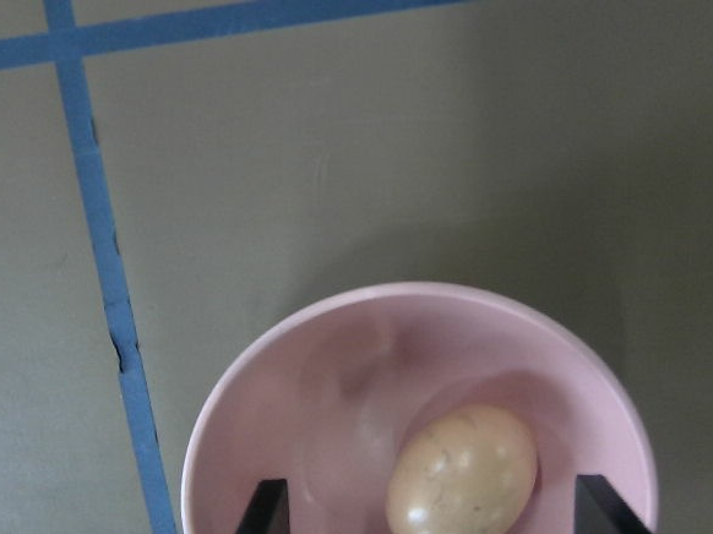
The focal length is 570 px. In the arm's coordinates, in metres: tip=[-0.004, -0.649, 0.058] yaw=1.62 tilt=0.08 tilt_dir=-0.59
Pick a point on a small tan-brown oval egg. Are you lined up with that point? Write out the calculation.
Small tan-brown oval egg: at (461, 486)
Spot straight below the gripper: (426, 463)
Gap right in the image: about 0.011 m
Gap up in the image: about -0.006 m
Image right, in the arm's axes = (cos(yaw), sin(yaw)) = (cos(1.62), sin(1.62)) = (-0.049, 0.999)
Image up, in the arm's axes = (-sin(yaw), cos(yaw)) = (-0.999, -0.049)
Move = gap right * image right + gap up * image up = 0.011 * (-0.049, 0.999) + (-0.006) * (-0.999, -0.049) = (0.005, 0.011) m
New position = tip + move = (-0.004, -0.649) + (0.005, 0.011) = (0.001, -0.638) m
Distance to move = sqrt(0.005^2 + 0.011^2) = 0.012 m
Lined up (within 0.02 m)? 0.012 < 0.02, so yes
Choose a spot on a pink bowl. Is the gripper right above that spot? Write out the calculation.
Pink bowl: at (320, 404)
Spot straight below the gripper: (426, 463)
Gap right in the image: about -0.035 m
Gap up in the image: about 0.015 m
Image right, in the arm's axes = (cos(yaw), sin(yaw)) = (cos(1.62), sin(1.62)) = (-0.049, 0.999)
Image up, in the arm's axes = (-sin(yaw), cos(yaw)) = (-0.999, -0.049)
Move = gap right * image right + gap up * image up = -0.035 * (-0.049, 0.999) + 0.015 * (-0.999, -0.049) = (-0.013, -0.036) m
New position = tip + move = (-0.004, -0.649) + (-0.013, -0.036) = (-0.017, -0.685) m
Distance to move = sqrt((-0.013)^2 + (-0.036)^2) = 0.038 m
Lined up (within 0.02 m)? 0.038 >= 0.02, so no
